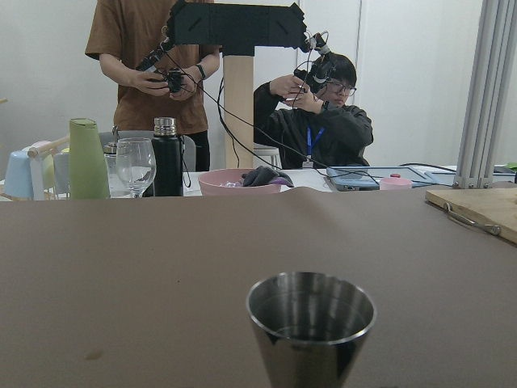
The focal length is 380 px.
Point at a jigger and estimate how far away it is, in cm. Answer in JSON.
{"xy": [313, 319], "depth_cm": 15.9}
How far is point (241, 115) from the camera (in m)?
1.250
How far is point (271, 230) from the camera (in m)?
0.525
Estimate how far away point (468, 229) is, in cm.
54.0
